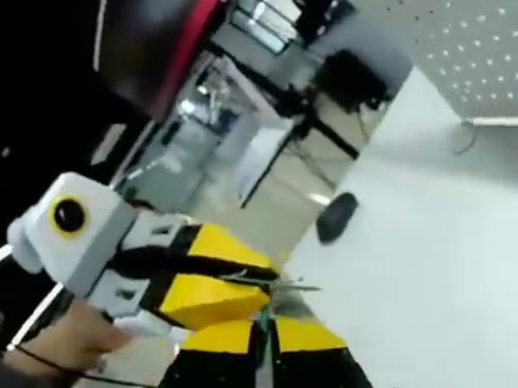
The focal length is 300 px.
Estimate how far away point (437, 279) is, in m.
0.273
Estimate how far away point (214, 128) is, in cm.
511.2
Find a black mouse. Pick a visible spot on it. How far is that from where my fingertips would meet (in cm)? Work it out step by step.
Where the fingertips would meet: at (288, 301), depth ≈ 12.8 cm
Black mouse: at (331, 224), depth ≈ 49.3 cm
Ahead = object depth - fingertip depth = 49.3 - 12.8 = 36.5 cm
Right of the fingertips ≈ 10.5 cm
Down from the fingertips ≈ 2.0 cm
Straight-line distance = sqrt(ahead^2 + right^2 + down^2) = sqrt(36.5^2 + 10.5^2 + 2.0^2) = 38.0 cm
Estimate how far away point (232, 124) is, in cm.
500.0
